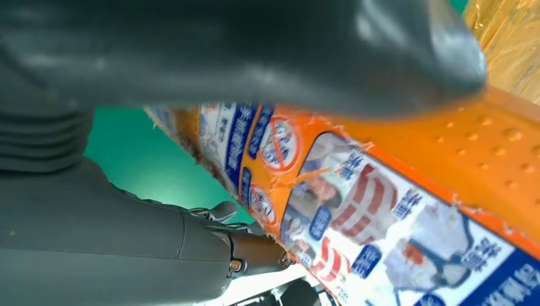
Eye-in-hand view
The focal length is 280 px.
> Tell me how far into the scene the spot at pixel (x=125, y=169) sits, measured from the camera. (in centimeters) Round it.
35 cm
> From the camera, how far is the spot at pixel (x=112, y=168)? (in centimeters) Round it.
35 cm
